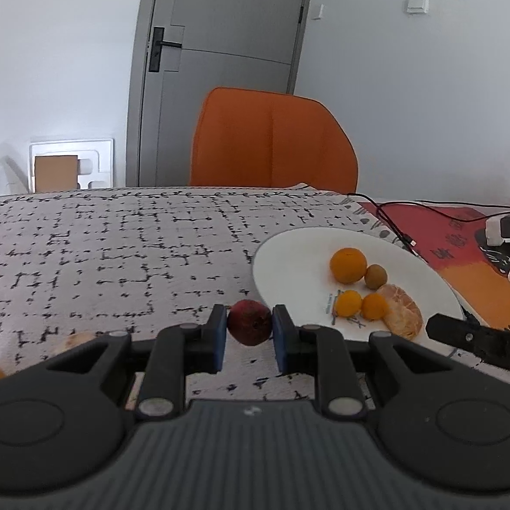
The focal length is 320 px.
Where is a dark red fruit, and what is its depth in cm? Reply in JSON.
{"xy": [249, 321], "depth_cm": 13.2}
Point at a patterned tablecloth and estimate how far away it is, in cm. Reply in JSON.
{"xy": [81, 258], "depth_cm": 29.6}
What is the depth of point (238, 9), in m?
1.36
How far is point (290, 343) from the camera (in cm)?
10.2
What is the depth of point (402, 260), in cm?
33.4
